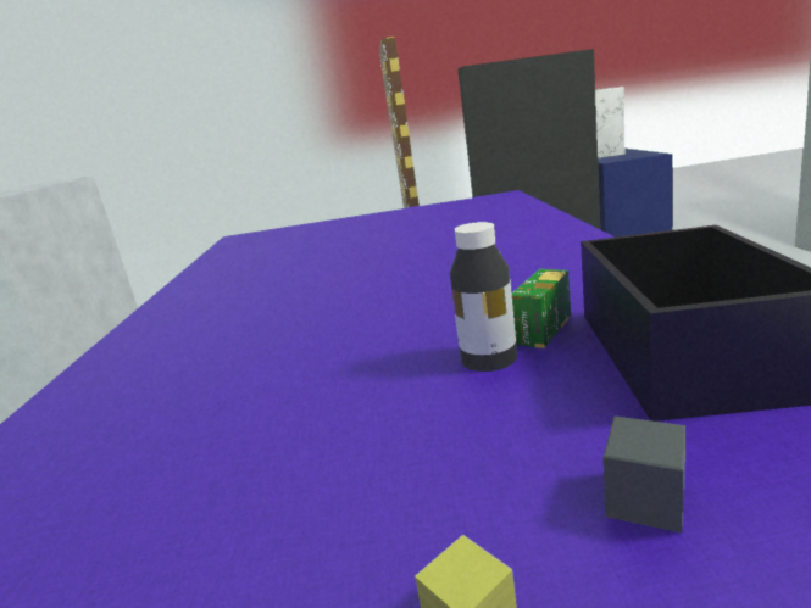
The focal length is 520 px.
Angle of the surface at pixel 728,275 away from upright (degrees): 0
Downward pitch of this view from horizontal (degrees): 20
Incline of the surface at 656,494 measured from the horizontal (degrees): 90
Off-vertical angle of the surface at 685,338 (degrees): 0
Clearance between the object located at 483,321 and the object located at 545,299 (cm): 0.6
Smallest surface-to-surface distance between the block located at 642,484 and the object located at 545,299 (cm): 15.6
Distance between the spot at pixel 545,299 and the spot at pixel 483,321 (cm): 6.5
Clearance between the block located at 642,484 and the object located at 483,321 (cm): 13.9
